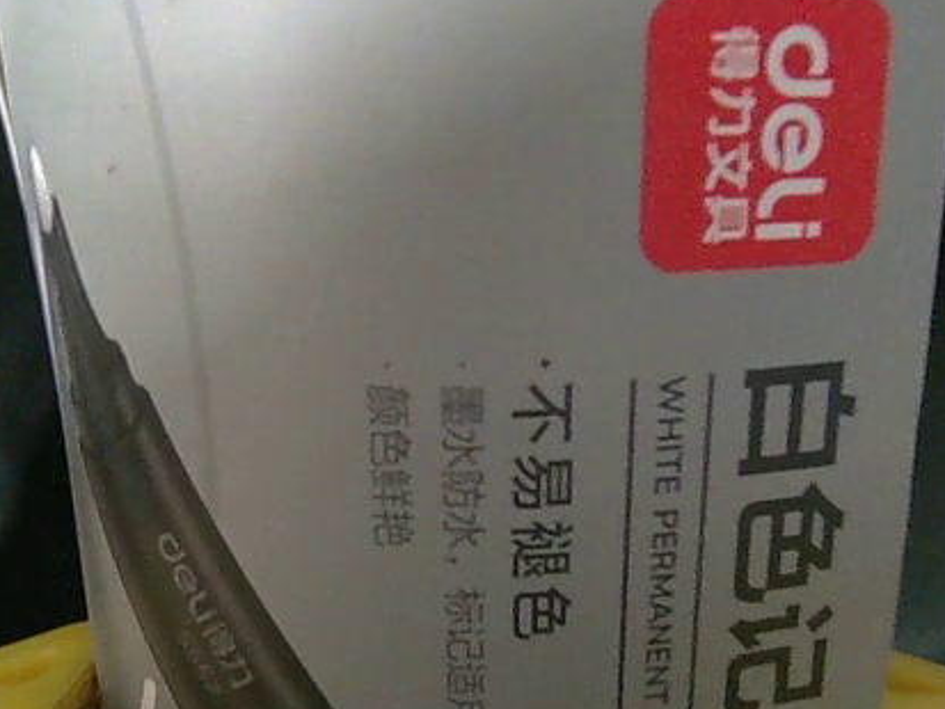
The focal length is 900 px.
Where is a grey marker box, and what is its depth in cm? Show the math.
Pixel: (502, 399)
Edges: (67, 426), (921, 375)
Size in pixels = √((921 - 67)² + (426 - 375)²) = 856 px
Physical size ≈ 6.1 cm
Depth = focal length × physical size / size in pixels = 900 × 6.1 / 856 = 6.4 cm
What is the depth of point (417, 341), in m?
0.06
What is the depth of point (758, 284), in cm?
5.7
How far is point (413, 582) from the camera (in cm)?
6.2
